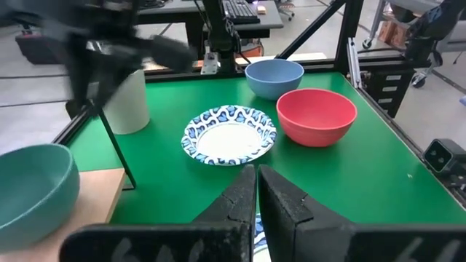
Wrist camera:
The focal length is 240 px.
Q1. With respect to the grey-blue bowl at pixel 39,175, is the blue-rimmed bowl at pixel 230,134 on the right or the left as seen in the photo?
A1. right

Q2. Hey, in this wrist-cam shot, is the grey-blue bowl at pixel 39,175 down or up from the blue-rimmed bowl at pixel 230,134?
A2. down

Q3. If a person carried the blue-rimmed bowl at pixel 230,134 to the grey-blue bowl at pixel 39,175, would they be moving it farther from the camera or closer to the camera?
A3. closer

